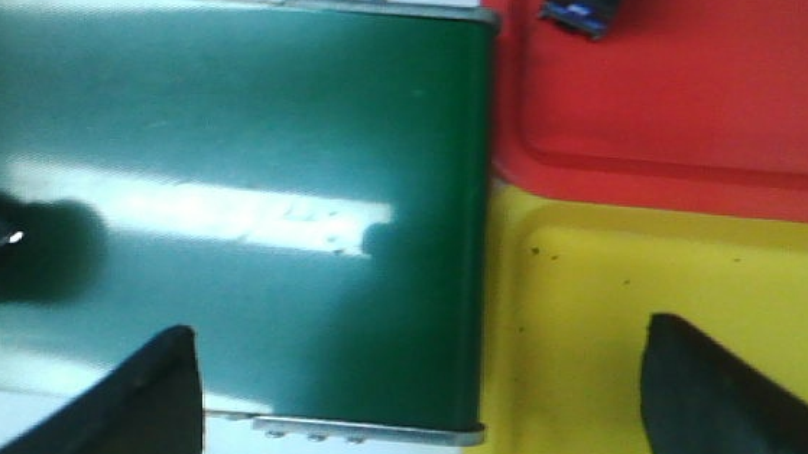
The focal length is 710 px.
left or right from the fingertips to the yellow tray located at (787, 292) ... right
lateral correction for the red tray located at (729, 97) ... 5.5 inches right
TCP advance needed to reach the yellow tray located at (787, 292) ... 7.4 inches
